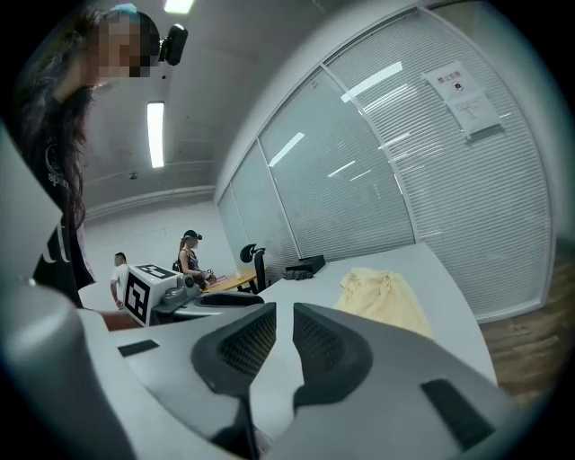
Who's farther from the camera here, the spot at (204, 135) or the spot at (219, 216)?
the spot at (219, 216)
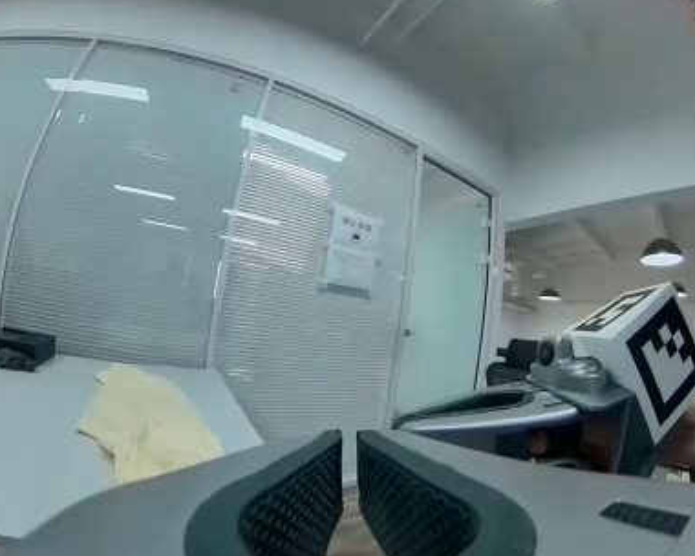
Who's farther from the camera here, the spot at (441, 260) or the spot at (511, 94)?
the spot at (511, 94)
